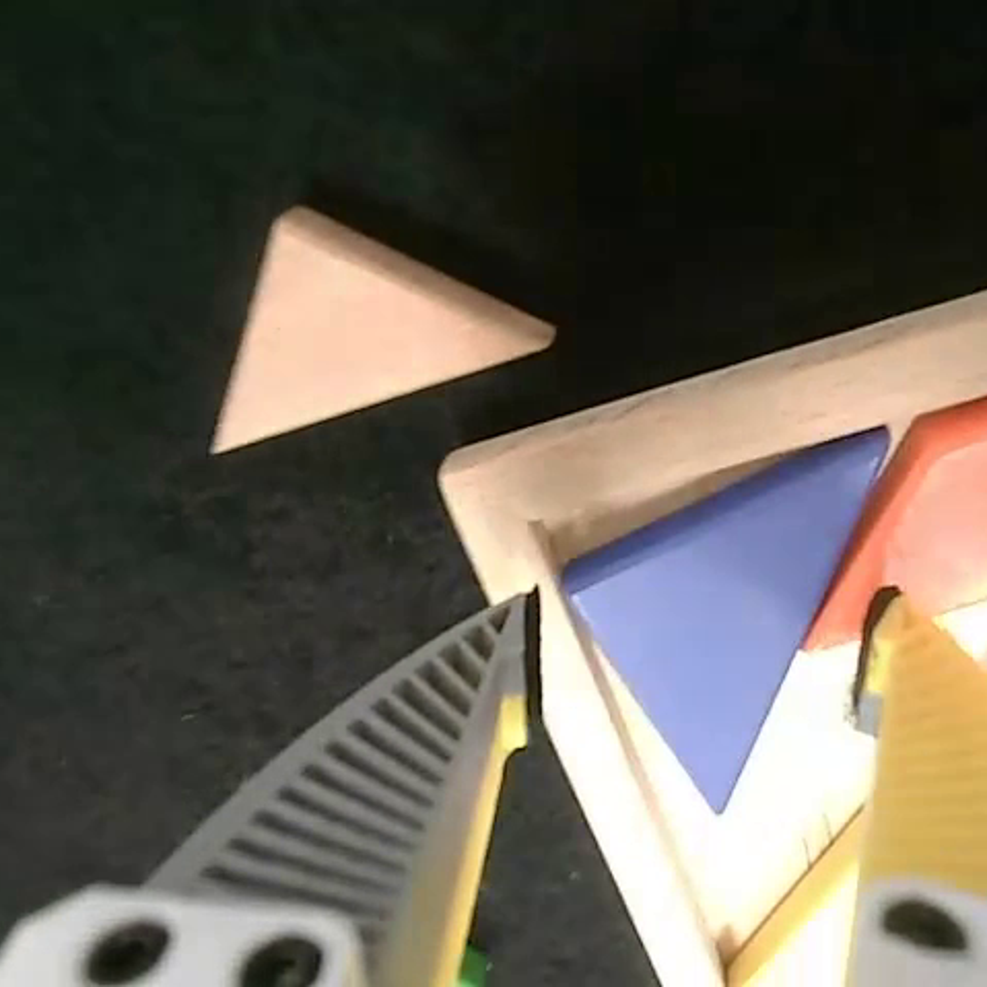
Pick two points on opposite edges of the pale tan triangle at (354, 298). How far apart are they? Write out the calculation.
Actual size ≈ 2.1 cm
Edges: (331, 221), (385, 399)
Size in the image = √((385 - 331)² + (399 - 221)²) = 186 px
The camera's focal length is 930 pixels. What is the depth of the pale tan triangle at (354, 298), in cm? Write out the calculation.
Distance = focal length × actual size / size in the image = 930 × 2.1 / 186 = 10.5 cm
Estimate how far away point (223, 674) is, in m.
0.143
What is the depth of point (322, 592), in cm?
13.6
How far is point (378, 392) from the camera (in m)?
0.115
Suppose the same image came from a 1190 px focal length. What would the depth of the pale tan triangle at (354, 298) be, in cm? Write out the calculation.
Distance = focal length × actual size / size in the image = 1190 × 2.1 / 186 = 13.4 cm
